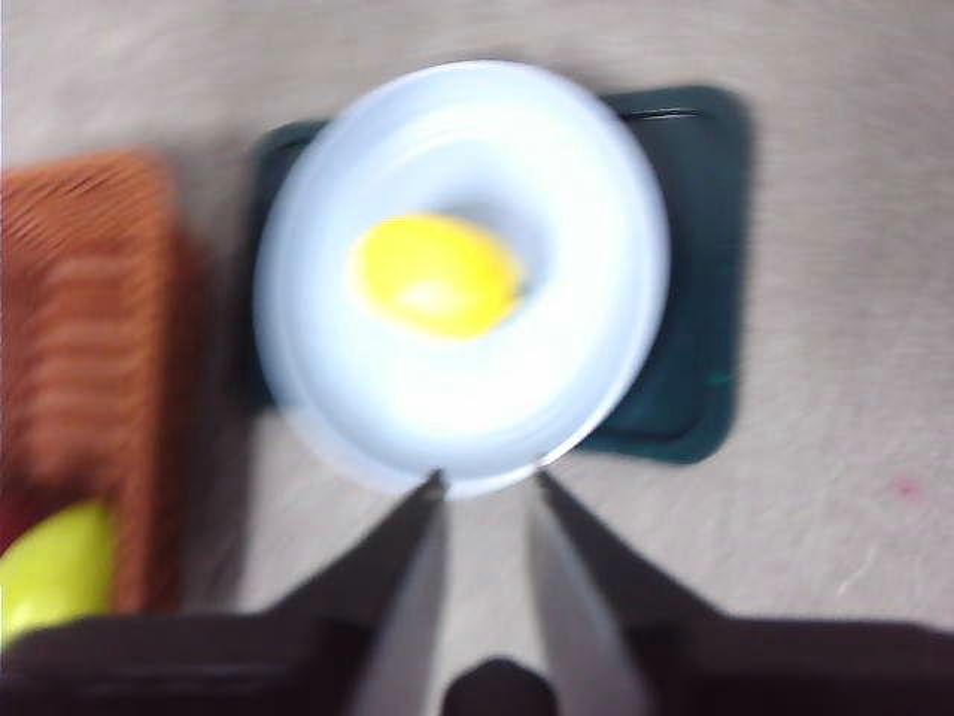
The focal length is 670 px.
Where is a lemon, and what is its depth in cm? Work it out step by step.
Location: (436, 275)
Endpoints: (358, 243), (515, 306)
Size in pixels = √((515 - 358)² + (306 - 243)²) = 169 px
True size ≈ 7.0 cm
Depth = focal length × true size / size in pixels = 670 × 7.0 / 169 = 27.8 cm
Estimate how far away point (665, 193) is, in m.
0.289
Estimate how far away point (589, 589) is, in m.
0.087
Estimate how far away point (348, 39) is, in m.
0.368
